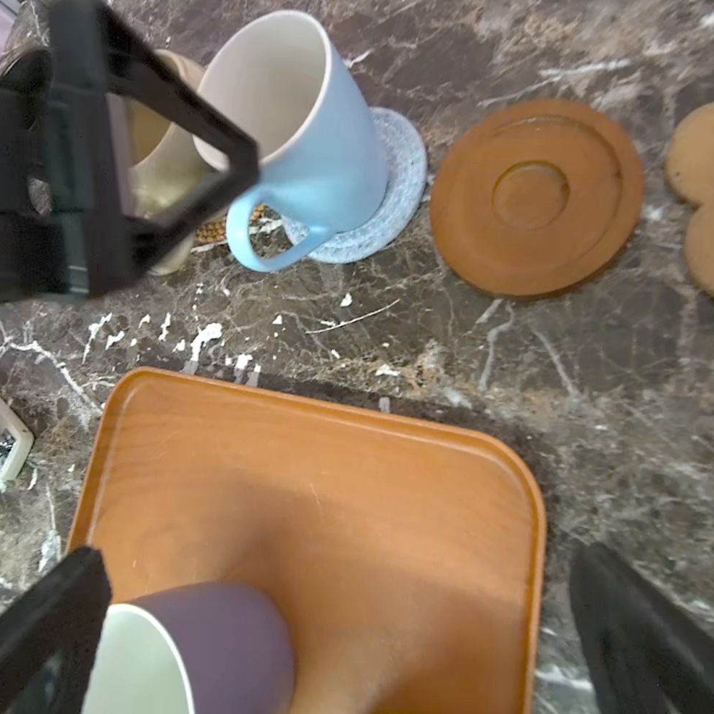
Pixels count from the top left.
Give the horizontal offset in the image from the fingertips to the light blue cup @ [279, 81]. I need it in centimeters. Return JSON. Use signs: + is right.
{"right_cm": -3}
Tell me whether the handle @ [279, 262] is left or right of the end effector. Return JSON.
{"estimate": "left"}
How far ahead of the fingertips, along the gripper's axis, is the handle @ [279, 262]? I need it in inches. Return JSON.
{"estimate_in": 7}
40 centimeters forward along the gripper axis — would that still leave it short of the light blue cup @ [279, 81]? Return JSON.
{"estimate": false}
